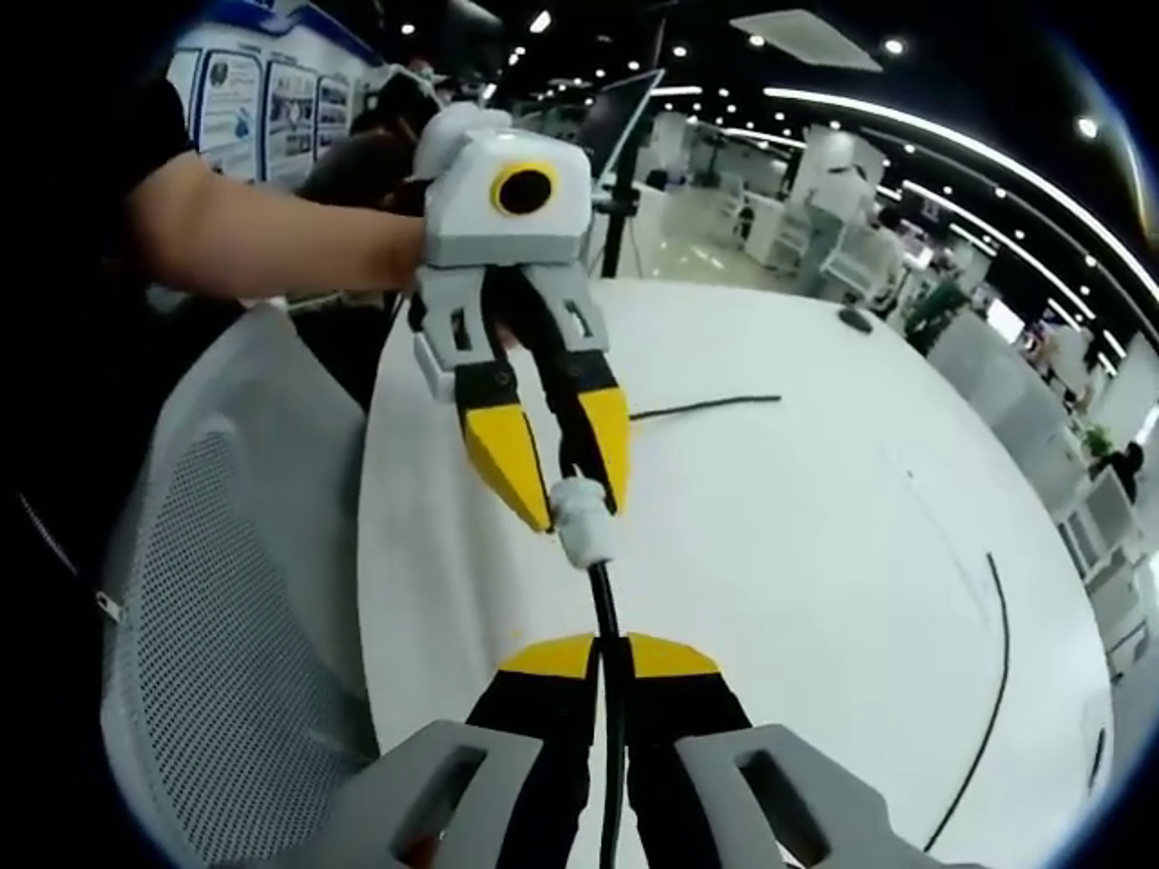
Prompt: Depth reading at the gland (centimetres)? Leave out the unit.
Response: 12.9

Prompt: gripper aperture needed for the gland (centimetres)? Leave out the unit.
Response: 1.9

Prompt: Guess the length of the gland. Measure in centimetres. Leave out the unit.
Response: 3.2

